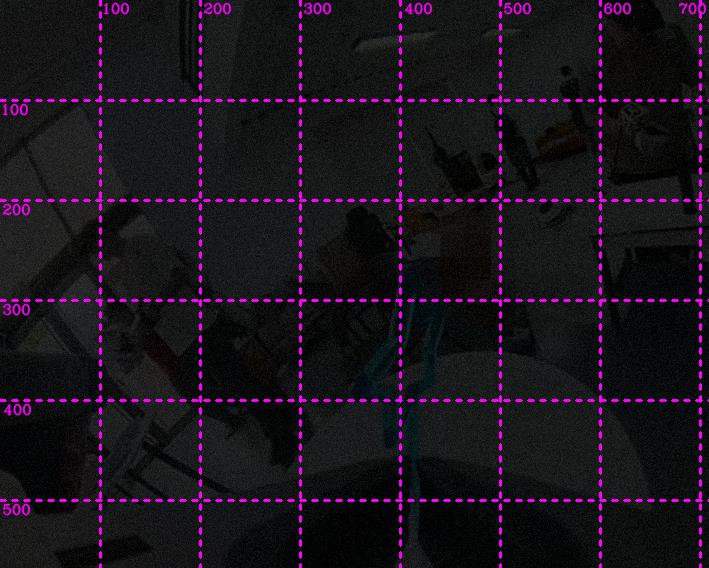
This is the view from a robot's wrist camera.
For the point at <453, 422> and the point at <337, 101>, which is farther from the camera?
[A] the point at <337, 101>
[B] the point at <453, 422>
[A] the point at <337, 101>
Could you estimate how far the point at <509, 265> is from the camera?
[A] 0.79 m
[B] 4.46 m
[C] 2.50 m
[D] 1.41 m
[C] 2.50 m
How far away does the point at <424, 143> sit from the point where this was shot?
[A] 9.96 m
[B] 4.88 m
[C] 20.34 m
[B] 4.88 m
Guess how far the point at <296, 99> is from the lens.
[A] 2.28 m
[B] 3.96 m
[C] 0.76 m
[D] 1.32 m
[B] 3.96 m
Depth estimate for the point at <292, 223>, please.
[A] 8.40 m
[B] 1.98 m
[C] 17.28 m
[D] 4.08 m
[D] 4.08 m
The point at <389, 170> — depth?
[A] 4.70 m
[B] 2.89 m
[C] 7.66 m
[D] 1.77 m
[A] 4.70 m
